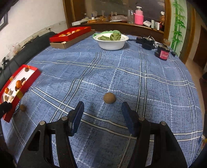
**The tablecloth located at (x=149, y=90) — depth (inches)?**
6.4 in

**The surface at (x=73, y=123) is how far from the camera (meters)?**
0.070 m

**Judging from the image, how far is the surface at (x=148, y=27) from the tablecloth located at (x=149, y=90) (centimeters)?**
63.0 cm

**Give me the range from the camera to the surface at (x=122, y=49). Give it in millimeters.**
310 mm

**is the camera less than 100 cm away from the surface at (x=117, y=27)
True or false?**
true

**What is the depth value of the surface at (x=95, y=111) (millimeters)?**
144 mm

